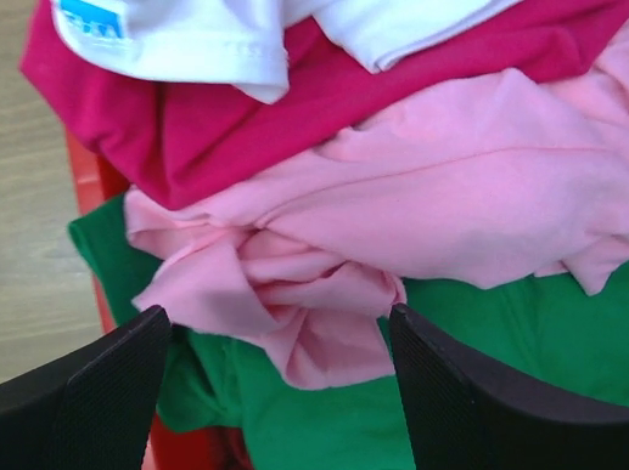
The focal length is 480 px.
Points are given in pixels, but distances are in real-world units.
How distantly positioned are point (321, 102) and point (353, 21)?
34mm

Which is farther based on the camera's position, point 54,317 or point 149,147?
point 54,317

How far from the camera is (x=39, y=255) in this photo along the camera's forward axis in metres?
0.278

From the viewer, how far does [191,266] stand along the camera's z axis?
0.551 feet

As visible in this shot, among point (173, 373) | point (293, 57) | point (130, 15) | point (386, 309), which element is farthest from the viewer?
point (173, 373)

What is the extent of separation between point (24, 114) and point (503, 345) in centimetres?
28.5

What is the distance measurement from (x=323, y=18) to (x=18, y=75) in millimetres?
200

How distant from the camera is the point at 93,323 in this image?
0.277m

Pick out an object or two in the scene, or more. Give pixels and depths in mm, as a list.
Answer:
- white shirt (207, 7): 140 mm
- green shirt (304, 457): 206 mm
- light pink shirt (414, 202): 156 mm
- magenta shirt (304, 92): 177 mm

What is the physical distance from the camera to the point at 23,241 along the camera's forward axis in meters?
0.279

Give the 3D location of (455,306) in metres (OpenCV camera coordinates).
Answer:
(0.056, 0.029, 0.191)

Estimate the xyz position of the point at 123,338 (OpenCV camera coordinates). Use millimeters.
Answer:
(-46, 25, 113)

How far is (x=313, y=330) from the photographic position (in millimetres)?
179

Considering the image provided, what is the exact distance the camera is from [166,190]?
18.1 cm

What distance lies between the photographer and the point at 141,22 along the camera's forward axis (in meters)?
0.142

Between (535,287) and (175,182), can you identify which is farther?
(535,287)

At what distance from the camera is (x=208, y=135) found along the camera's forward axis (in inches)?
6.95

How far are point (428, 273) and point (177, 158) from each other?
0.099 meters
